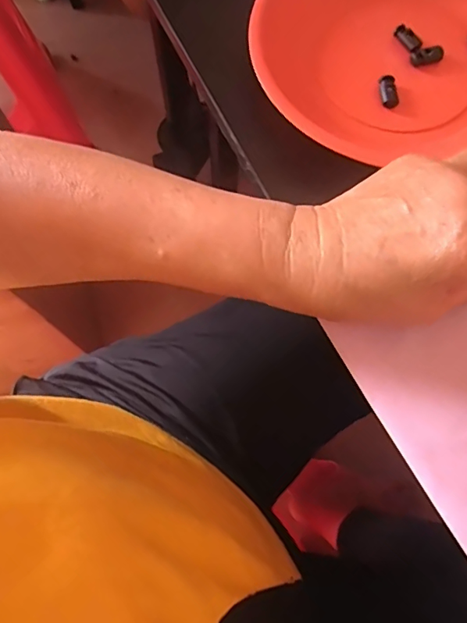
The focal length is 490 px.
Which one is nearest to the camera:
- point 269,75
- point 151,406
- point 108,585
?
point 108,585

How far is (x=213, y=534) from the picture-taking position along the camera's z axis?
0.836 ft

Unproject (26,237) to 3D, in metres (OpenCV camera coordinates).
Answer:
(-0.102, -0.036, 0.243)

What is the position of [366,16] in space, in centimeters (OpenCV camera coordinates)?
(9.0, -19.9, 33.2)

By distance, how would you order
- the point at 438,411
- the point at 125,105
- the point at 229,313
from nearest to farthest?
the point at 438,411
the point at 229,313
the point at 125,105

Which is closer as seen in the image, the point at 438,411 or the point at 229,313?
the point at 438,411

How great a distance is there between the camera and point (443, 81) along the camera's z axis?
32.6 cm

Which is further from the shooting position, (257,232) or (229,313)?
(229,313)

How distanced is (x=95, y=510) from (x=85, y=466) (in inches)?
1.11

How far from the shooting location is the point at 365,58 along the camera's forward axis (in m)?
0.326

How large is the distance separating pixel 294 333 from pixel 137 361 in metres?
0.137

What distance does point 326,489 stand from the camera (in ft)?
2.966

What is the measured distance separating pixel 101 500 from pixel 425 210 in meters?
0.186

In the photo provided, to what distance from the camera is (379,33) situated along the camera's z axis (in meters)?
0.331

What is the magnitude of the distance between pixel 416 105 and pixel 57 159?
0.750 ft

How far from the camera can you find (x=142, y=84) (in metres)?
1.363

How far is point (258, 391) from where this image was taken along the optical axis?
403 mm

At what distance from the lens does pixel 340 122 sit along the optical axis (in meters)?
0.313

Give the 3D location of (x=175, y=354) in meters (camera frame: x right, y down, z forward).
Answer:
(-0.050, 0.037, 0.424)

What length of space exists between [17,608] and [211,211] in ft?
0.567

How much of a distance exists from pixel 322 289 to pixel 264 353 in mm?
184

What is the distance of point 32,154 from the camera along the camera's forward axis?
0.243 metres

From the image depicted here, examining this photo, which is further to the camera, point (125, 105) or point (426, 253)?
point (125, 105)
